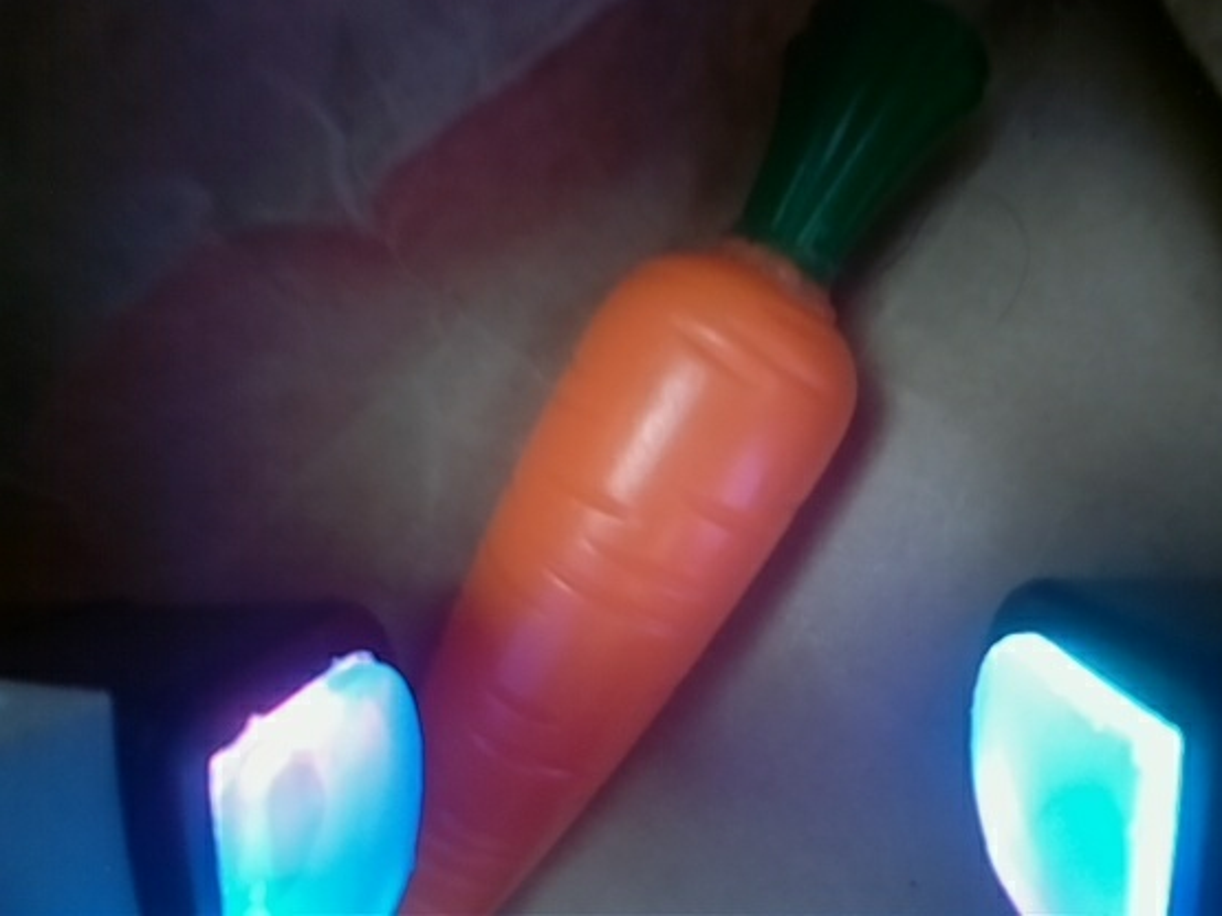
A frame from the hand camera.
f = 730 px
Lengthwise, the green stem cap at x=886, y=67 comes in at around 3 centimeters.
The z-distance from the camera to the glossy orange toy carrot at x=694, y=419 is 7 centimeters.
